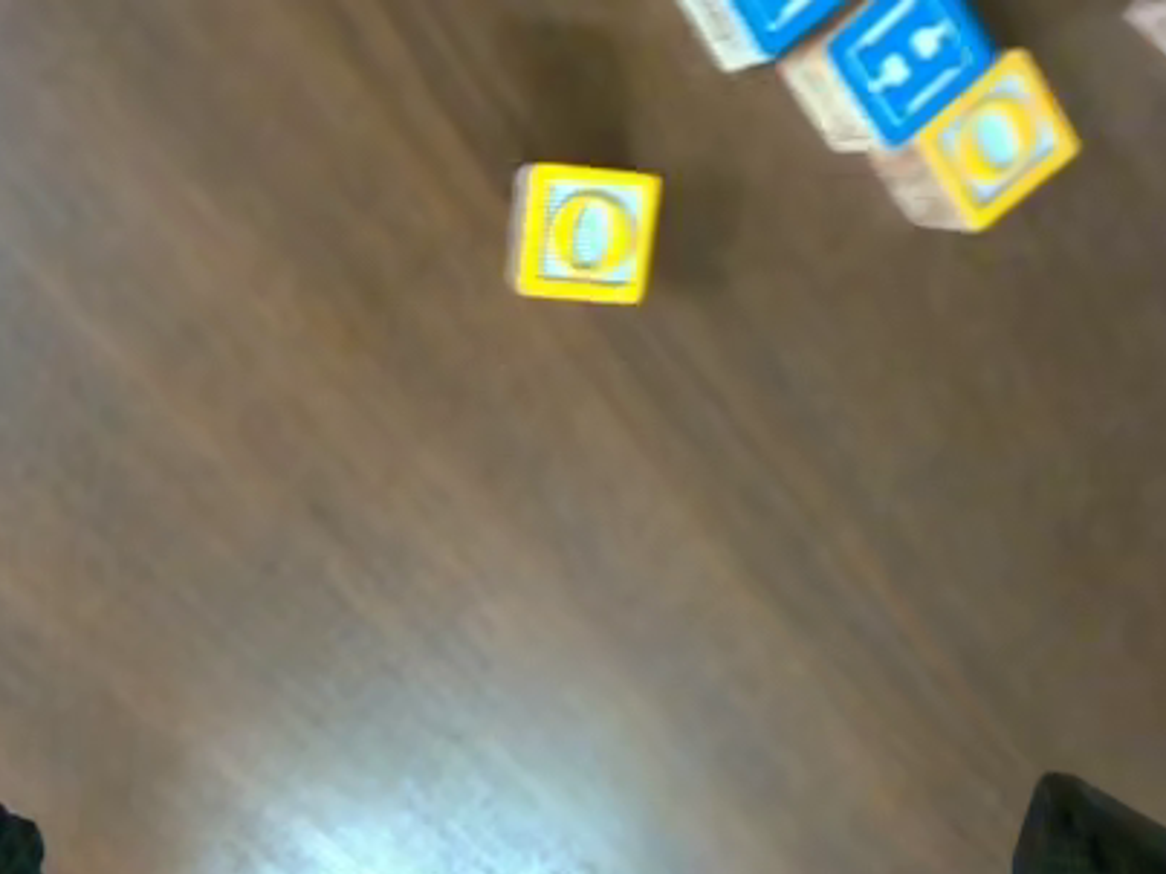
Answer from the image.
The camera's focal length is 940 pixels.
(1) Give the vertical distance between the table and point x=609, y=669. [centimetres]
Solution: 0.0
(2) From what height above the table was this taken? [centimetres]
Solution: 26.3
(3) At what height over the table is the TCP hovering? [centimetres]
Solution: 18.5
